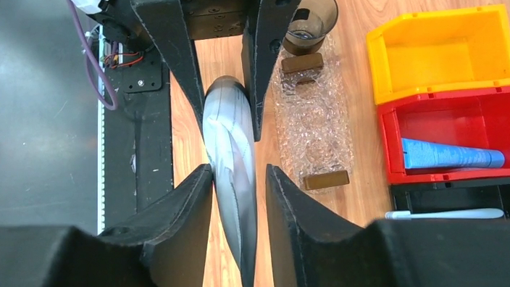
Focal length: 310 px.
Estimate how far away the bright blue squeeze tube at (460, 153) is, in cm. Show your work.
True span ≈ 14.9 cm
Edges: (403, 153), (503, 153)
Apparent span = 503 − 403 = 100 px
Distance from the camera = focal length × true span ÷ apparent span = 310 × 14.9 ÷ 100 = 46.2 cm
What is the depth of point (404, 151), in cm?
44.9
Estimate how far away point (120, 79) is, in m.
0.549
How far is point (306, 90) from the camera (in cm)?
51.9
